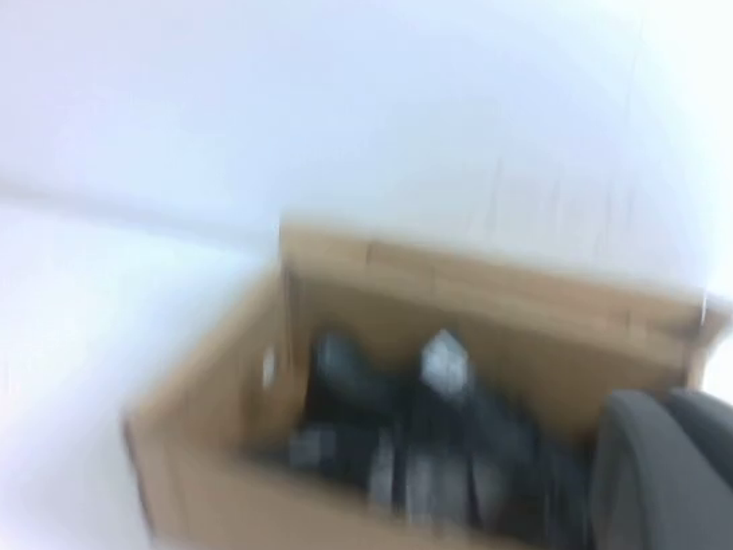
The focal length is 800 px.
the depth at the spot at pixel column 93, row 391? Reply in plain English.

I'd estimate 0.678m.

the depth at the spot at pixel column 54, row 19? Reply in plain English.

I'd estimate 0.809m.

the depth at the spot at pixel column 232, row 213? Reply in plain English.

I'd estimate 0.889m.

